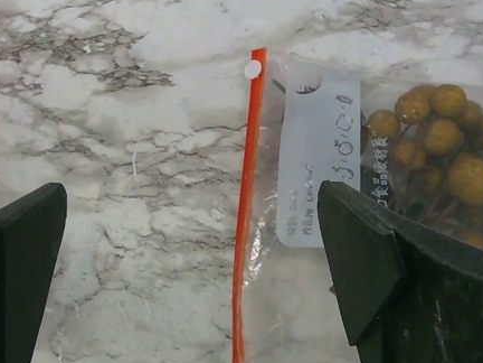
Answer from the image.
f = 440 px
In image terms, the vertical direction the white label must move to reach the orange-red zip strip is up.
The gripper backs away from the white label by moving to the left.
With respect to the orange-red zip strip, the fingertips show up on the left side of the frame.
